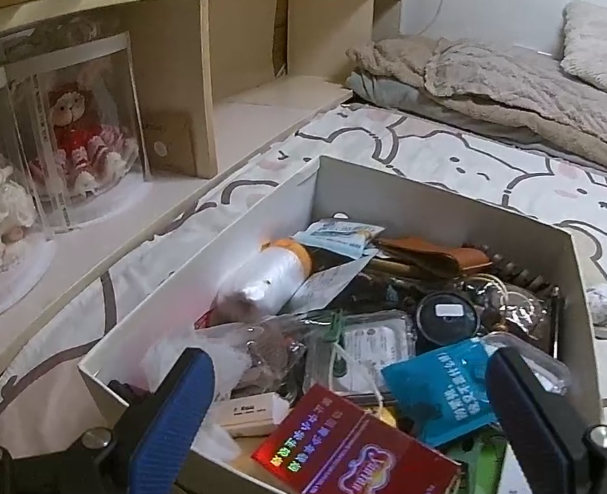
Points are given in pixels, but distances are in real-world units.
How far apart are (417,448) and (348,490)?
1.57 inches

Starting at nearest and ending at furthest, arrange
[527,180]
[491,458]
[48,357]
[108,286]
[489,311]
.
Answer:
[491,458], [489,311], [48,357], [108,286], [527,180]

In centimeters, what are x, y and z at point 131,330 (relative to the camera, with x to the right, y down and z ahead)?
(-9.5, 4.5, 20.9)

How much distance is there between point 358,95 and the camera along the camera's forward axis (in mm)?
991

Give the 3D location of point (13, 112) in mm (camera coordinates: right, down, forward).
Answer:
(-313, -139, 341)

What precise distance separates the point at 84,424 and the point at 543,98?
1032 millimetres

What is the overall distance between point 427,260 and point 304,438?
18.1cm

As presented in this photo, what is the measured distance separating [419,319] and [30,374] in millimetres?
330

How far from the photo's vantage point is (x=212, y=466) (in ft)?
0.494

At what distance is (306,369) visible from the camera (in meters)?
0.253

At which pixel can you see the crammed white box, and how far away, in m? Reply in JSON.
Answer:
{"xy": [585, 319], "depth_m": 0.236}

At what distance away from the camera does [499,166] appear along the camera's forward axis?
28.74 inches

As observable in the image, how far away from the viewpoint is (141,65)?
47.4 centimetres

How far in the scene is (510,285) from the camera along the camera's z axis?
1.005 feet

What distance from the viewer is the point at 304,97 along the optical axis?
2.987 feet

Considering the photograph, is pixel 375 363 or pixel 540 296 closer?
pixel 375 363

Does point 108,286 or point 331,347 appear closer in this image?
point 331,347

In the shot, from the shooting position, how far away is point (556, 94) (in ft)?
2.642
